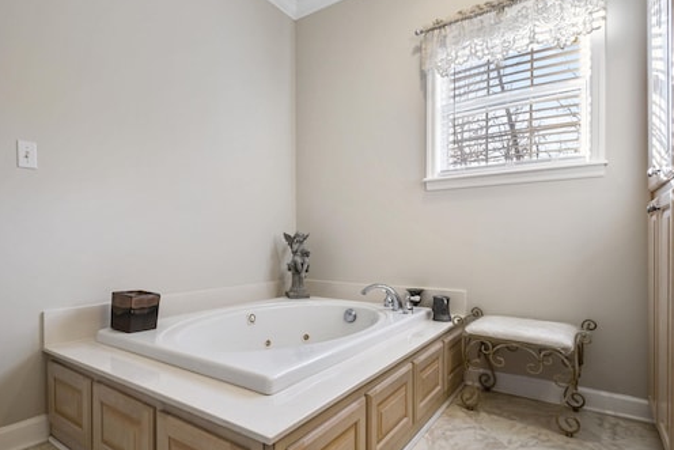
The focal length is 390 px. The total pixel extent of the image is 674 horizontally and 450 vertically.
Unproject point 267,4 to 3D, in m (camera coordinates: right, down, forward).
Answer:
(-0.54, -1.62, 2.94)

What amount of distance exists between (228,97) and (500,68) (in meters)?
1.70

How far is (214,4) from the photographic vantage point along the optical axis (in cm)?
252

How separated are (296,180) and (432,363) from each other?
181 centimetres

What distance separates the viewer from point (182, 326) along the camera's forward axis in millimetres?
1786

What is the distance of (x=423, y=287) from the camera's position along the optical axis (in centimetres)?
258

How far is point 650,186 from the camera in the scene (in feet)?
6.44

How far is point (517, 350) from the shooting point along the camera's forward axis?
2271 millimetres

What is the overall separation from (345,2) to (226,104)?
4.01 feet

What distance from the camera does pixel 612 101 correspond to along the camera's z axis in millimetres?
2163

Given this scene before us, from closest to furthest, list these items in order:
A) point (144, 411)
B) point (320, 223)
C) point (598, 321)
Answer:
point (144, 411)
point (598, 321)
point (320, 223)

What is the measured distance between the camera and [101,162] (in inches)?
73.6

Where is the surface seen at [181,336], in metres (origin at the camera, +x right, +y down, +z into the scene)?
(-0.72, 0.52, 1.69)

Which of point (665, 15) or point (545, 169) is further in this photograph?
point (545, 169)

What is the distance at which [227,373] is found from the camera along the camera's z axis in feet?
4.04

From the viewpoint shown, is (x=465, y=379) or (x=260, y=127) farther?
(x=260, y=127)

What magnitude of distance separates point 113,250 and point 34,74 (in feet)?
2.84

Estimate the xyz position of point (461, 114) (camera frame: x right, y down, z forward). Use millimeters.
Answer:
(771, -687, 2594)

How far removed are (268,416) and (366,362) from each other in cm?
56

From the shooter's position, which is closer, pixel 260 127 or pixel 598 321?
pixel 598 321

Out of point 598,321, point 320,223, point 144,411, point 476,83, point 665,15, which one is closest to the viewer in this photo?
point 144,411

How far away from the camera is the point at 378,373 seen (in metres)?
1.40

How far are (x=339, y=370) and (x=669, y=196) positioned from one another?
1.33 meters
